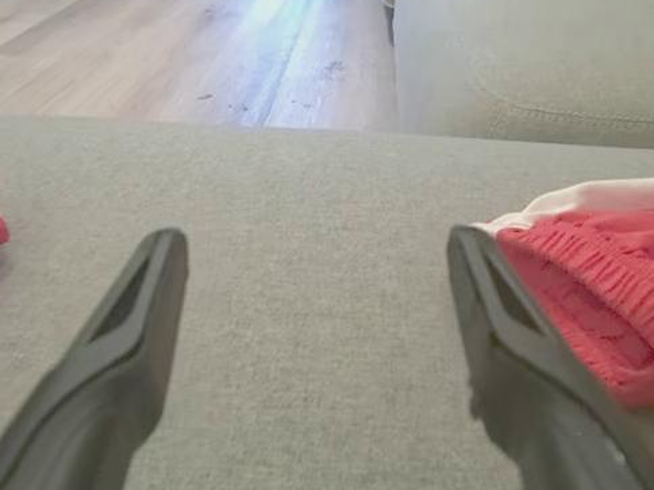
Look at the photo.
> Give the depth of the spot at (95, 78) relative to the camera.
145.6 centimetres
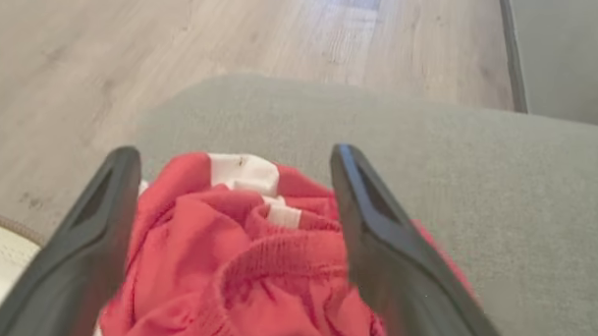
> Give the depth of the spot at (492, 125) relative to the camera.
38.4 centimetres
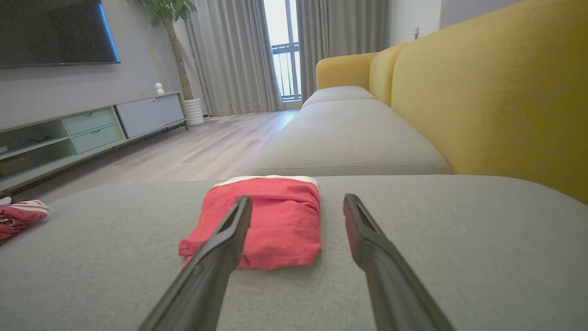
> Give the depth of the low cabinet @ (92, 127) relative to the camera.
184.3 centimetres
